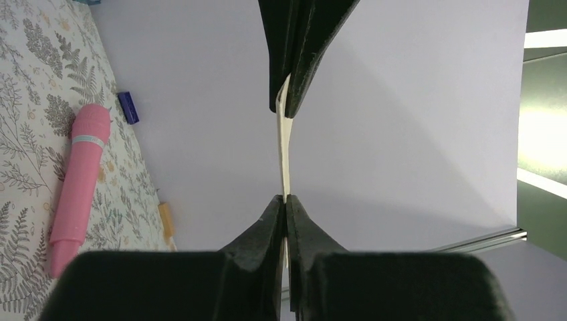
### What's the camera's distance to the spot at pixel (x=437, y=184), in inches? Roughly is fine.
about 30 inches

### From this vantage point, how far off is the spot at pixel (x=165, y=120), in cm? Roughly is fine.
about 61 centimeters

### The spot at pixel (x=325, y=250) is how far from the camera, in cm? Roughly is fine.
about 8 centimeters

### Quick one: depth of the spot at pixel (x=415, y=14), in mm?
about 617 millimeters

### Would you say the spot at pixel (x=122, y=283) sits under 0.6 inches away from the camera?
nope

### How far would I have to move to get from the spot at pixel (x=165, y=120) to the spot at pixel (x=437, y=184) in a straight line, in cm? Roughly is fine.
about 68 centimeters

